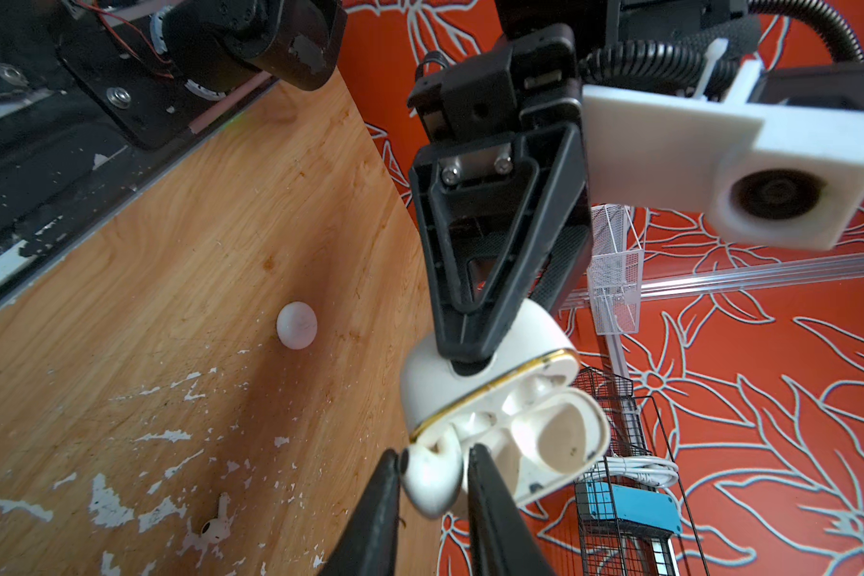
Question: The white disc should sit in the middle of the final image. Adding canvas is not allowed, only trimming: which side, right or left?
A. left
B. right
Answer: B

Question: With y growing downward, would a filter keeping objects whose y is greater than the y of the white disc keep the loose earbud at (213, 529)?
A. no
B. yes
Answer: B

